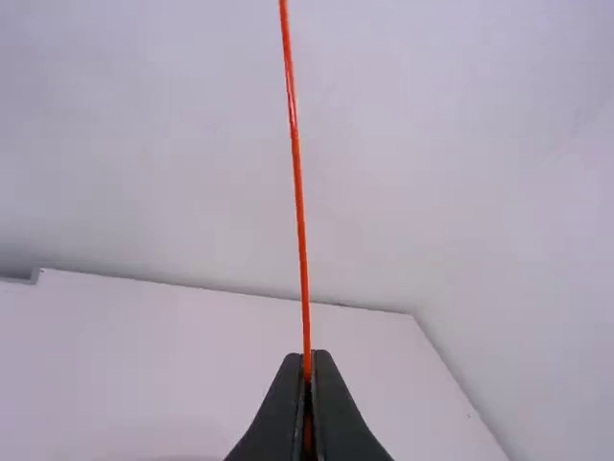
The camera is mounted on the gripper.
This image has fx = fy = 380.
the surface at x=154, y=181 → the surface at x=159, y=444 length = 12 in.
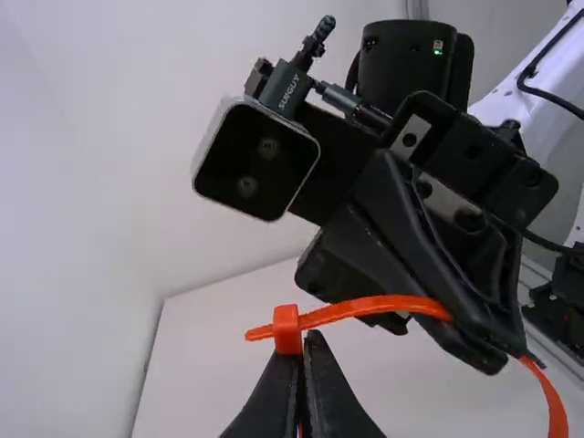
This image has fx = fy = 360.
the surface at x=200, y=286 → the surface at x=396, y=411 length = 25 in.
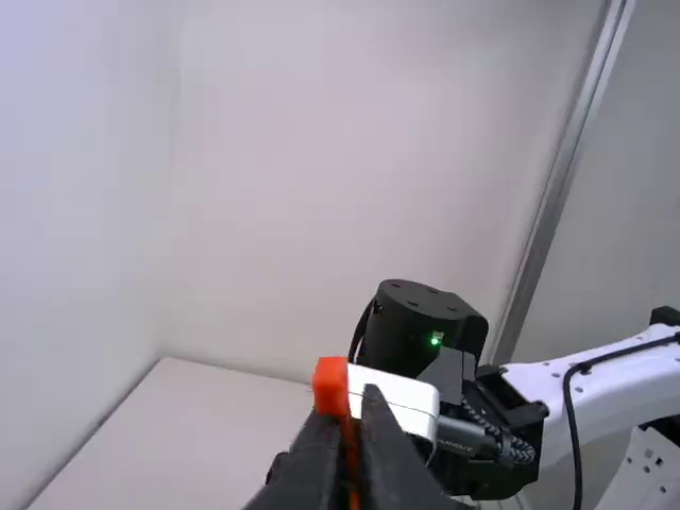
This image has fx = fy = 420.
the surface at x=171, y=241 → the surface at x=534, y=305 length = 33 in.
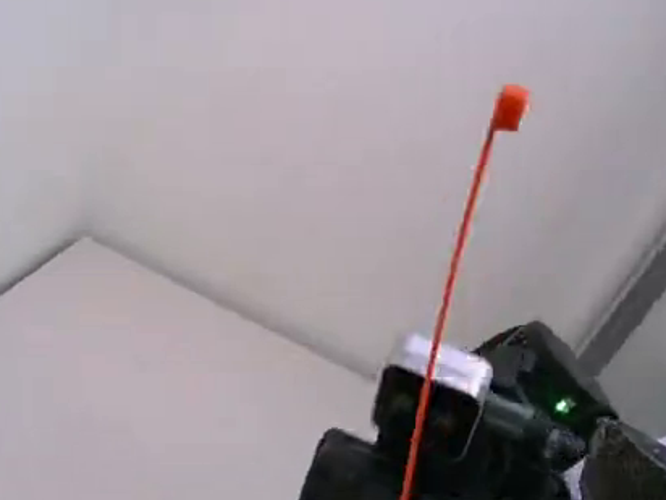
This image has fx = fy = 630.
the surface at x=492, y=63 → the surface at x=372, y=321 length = 17 in.
